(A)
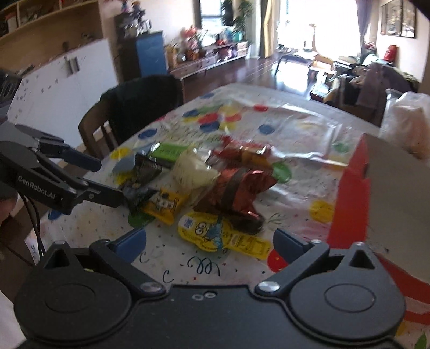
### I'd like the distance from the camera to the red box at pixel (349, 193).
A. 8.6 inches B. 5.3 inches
A

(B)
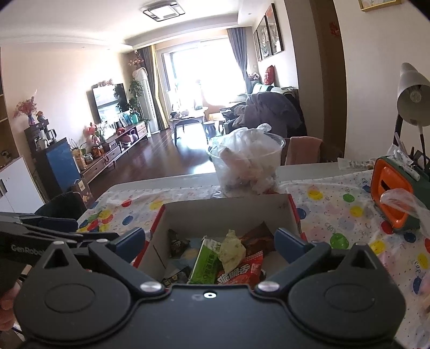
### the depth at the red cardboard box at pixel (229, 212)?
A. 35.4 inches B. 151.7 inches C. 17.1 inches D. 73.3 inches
C

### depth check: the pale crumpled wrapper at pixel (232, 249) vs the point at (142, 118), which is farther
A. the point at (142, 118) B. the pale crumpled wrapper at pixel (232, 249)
A

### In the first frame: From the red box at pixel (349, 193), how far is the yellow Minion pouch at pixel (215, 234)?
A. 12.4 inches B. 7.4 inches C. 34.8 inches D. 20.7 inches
B

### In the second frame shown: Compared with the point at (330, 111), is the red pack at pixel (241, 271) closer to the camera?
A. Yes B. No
A

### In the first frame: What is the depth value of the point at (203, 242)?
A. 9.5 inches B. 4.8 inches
A

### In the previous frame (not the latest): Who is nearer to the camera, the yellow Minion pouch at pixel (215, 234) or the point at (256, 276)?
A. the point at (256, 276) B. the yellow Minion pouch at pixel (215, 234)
A

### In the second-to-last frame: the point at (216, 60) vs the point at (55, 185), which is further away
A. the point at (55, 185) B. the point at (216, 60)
B

